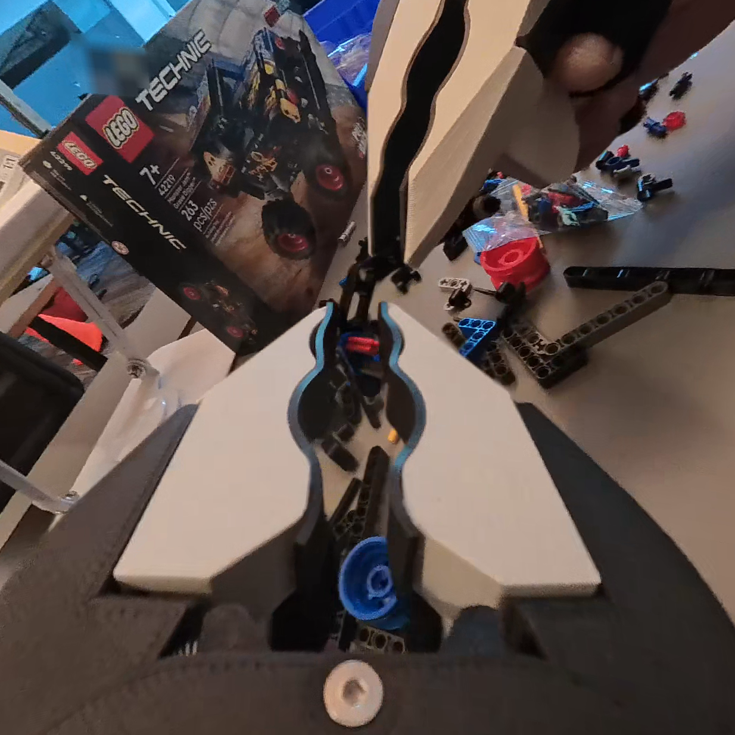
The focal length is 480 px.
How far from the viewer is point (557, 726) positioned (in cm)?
4.8

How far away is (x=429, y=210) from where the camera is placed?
0.143 m

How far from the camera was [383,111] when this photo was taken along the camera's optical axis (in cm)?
16.2

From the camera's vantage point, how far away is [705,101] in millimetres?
261

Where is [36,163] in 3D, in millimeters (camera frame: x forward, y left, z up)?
(274, 194, 120)

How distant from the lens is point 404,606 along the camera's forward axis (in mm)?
178

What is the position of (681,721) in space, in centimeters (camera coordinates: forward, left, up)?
(5.2, -3.3, -3.7)

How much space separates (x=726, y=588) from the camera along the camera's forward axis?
0.466ft

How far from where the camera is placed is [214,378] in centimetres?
39.3

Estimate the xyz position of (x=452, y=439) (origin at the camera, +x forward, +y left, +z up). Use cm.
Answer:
(8.7, -1.5, -1.3)

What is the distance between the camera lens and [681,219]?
0.226 meters

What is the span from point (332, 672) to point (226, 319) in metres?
0.330

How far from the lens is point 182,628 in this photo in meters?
0.060
